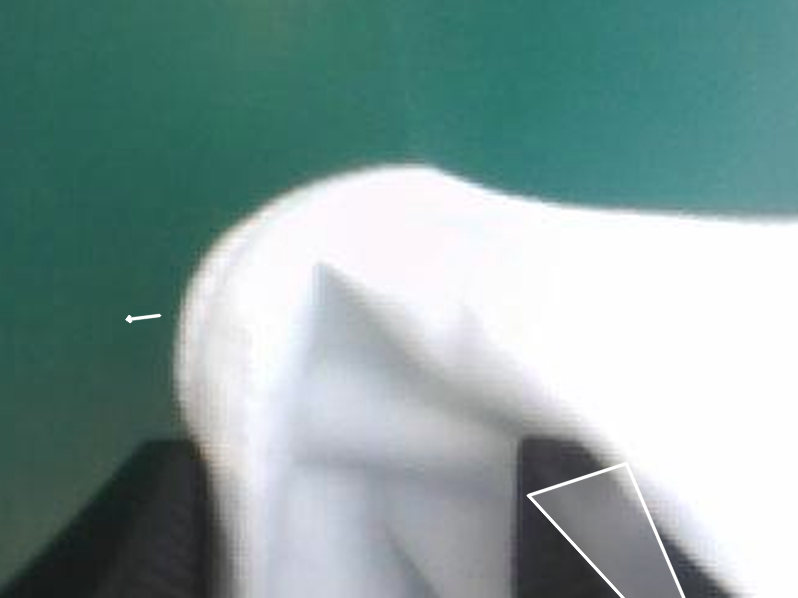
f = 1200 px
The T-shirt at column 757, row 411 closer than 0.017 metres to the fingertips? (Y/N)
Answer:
N
